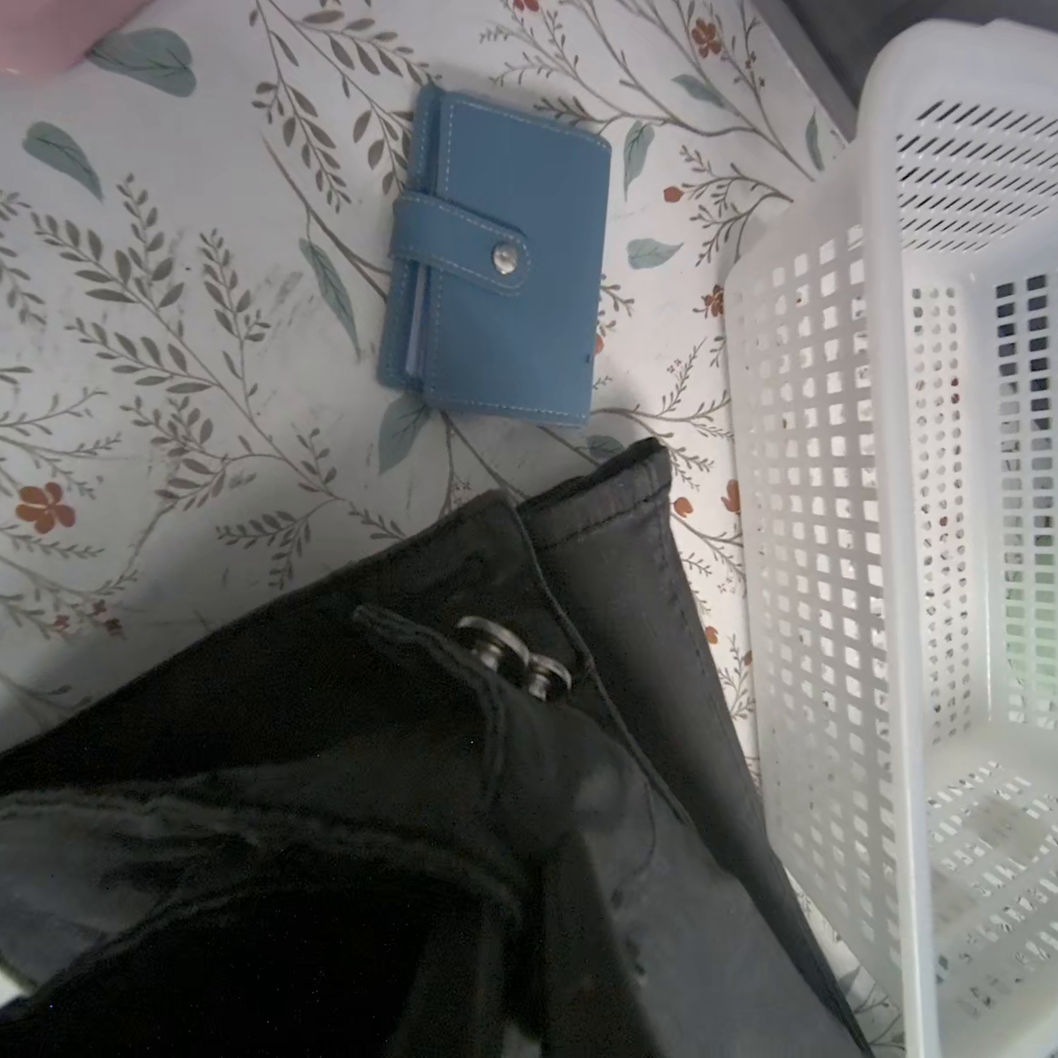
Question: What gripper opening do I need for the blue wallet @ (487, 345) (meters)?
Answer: 0.080 m

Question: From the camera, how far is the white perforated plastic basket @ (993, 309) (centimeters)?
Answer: 33.7 cm

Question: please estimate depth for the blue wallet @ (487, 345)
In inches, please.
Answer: 8.5 in

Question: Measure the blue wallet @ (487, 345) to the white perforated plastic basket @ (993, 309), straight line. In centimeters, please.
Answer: 31.3 cm

